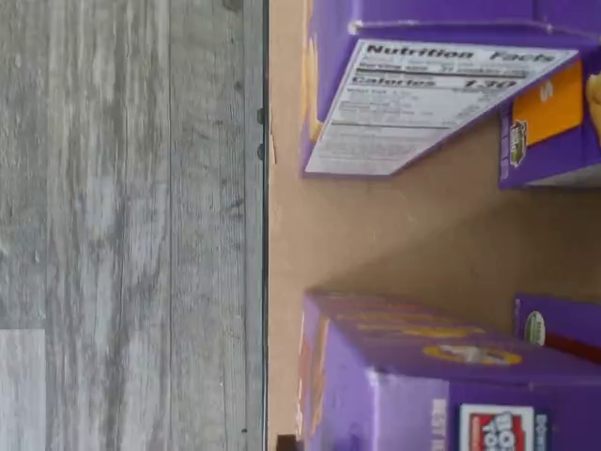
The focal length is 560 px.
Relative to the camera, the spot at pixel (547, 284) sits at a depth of 30.1 centimetres.
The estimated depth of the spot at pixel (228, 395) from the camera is 35.9 centimetres.
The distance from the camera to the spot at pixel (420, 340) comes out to 13.6 centimetres.
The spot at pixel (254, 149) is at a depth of 36.4 centimetres.
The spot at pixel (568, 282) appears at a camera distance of 30.1 centimetres.
